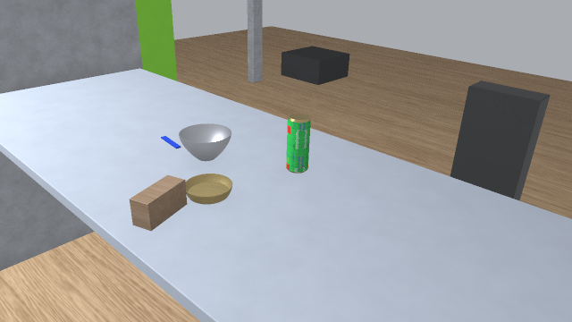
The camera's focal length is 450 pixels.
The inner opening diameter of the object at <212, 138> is 12.3 cm.
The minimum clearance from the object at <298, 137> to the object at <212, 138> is 14.2 cm.
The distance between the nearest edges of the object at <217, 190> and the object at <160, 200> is 0.8 cm.
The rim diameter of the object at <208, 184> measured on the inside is 10.0 cm.
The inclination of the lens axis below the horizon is 26 deg.
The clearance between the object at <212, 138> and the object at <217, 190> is 8.0 cm.
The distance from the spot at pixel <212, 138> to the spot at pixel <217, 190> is 23.3 cm.
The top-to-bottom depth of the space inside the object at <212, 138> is 6.2 cm.
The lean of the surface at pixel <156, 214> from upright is 0 deg.
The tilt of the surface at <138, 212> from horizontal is 90 deg.
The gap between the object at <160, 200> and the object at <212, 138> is 15.1 cm.
